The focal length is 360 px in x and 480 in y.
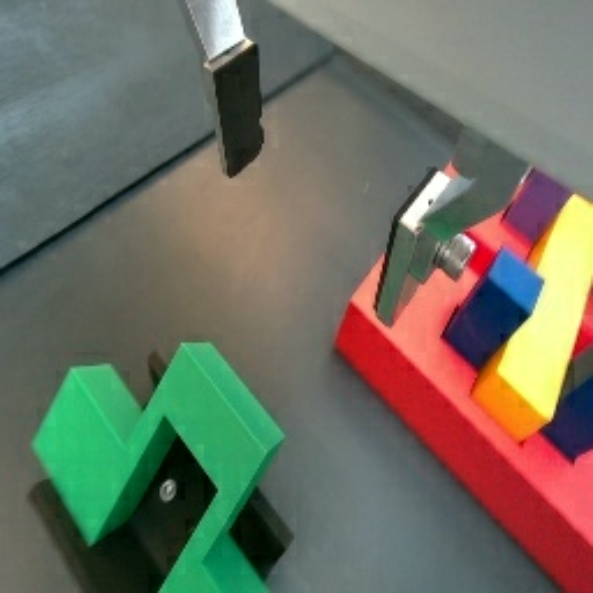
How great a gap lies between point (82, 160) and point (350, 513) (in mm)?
311

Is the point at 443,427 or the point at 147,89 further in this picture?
the point at 147,89

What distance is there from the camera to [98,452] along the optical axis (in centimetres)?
19.6

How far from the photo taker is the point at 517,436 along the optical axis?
0.781ft

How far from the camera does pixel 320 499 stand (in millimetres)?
255

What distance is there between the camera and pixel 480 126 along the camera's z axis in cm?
6.9

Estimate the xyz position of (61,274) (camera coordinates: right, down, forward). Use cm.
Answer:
(-18.9, -1.3, 29.6)

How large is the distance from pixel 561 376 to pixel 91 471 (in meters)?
0.291

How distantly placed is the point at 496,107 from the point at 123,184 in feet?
1.114

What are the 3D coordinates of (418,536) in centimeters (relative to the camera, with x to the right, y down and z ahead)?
(9.1, 12.8, 25.5)

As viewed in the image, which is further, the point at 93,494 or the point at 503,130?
the point at 93,494

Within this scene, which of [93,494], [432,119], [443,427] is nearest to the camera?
[93,494]

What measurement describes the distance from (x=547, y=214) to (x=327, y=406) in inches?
8.99

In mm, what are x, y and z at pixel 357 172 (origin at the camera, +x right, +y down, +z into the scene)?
(78, -107, 417)

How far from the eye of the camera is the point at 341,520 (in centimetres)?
25.1

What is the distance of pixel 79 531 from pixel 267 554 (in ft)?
0.342

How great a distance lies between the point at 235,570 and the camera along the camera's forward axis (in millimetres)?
187

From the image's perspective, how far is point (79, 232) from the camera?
1.039 feet

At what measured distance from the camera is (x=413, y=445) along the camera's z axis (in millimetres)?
284

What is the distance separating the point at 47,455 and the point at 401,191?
1.233 feet

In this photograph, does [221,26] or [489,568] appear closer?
[221,26]

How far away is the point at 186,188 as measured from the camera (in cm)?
36.1

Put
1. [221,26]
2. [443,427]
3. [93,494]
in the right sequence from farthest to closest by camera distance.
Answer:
[443,427]
[93,494]
[221,26]
